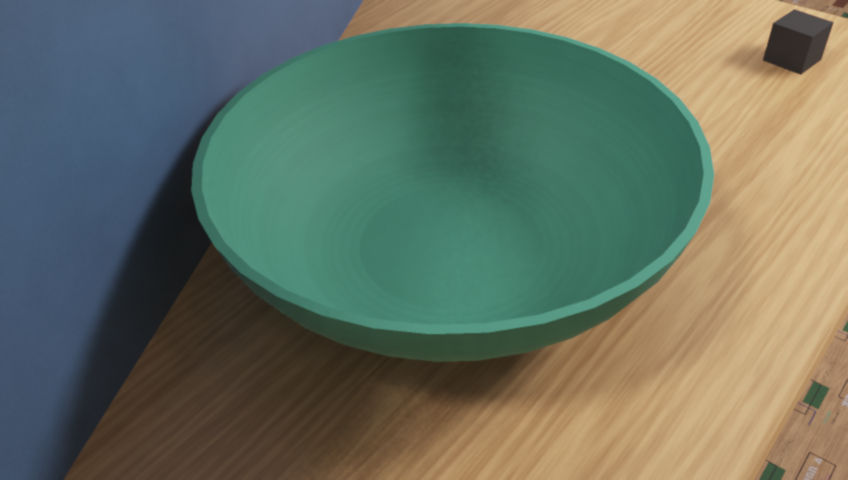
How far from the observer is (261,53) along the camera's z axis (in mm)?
311

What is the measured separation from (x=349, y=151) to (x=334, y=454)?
0.407ft

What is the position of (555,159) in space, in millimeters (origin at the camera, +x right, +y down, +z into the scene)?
(49, -30, 300)

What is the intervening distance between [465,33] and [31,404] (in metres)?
0.20

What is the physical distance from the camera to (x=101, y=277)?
225 mm

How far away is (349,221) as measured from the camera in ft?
0.95

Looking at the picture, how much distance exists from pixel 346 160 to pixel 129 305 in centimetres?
9.9

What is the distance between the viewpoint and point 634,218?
26.5 cm

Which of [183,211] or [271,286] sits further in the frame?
[183,211]

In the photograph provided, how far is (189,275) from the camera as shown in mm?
276

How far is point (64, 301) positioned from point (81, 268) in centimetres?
1.0

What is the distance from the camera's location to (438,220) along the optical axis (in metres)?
0.29

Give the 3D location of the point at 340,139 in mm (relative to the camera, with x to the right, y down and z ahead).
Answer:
(-32, -38, 304)

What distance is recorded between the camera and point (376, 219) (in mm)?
290

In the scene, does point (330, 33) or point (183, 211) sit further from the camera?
point (330, 33)

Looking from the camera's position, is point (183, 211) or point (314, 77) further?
point (314, 77)

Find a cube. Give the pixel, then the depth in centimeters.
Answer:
(797, 41), 35.3 centimeters

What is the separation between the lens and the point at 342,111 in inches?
12.05
